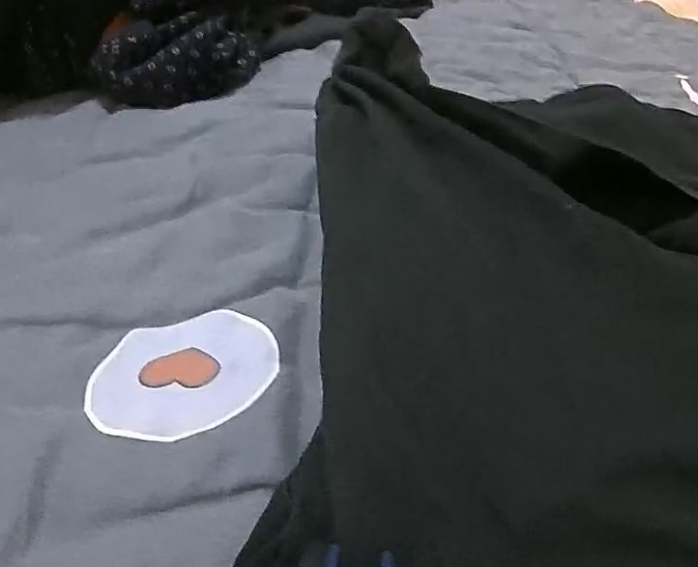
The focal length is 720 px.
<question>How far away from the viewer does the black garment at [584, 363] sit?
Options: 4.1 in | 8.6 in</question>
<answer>8.6 in</answer>
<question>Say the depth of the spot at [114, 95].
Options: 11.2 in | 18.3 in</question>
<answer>18.3 in</answer>
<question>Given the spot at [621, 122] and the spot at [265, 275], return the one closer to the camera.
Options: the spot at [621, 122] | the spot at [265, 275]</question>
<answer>the spot at [265, 275]</answer>
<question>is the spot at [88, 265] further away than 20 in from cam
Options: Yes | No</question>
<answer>No</answer>
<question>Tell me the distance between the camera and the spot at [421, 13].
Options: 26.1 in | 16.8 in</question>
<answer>26.1 in</answer>
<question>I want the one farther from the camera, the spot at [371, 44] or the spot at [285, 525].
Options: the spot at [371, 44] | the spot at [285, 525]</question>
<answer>the spot at [371, 44]</answer>
